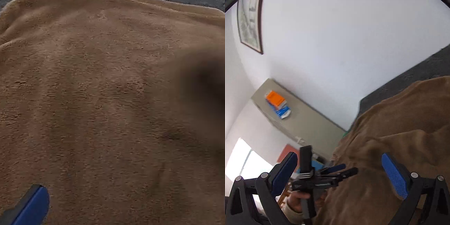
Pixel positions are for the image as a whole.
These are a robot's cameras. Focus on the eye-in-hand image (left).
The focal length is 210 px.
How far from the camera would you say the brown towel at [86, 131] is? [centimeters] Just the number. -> 15
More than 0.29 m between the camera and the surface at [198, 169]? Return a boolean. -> False
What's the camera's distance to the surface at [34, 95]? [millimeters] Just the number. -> 162
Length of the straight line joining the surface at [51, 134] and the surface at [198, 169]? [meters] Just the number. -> 0.11
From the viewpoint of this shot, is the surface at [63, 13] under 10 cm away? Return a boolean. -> False
